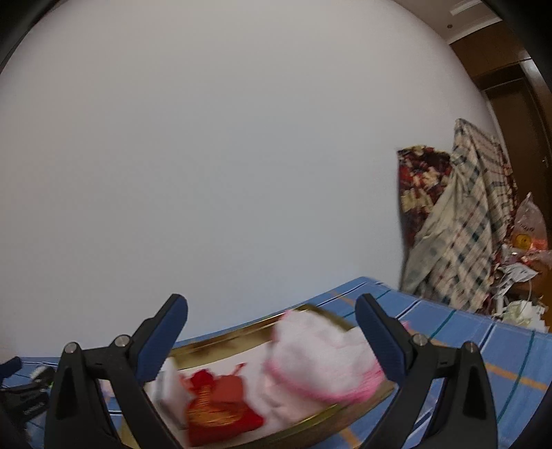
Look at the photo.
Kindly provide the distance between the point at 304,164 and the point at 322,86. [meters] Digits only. 0.240
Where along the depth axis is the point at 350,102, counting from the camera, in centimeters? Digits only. 47.0
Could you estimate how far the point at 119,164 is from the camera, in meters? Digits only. 0.331
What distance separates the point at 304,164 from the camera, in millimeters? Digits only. 445
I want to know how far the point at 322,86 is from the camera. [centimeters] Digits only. 44.0
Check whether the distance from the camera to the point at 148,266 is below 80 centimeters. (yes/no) yes
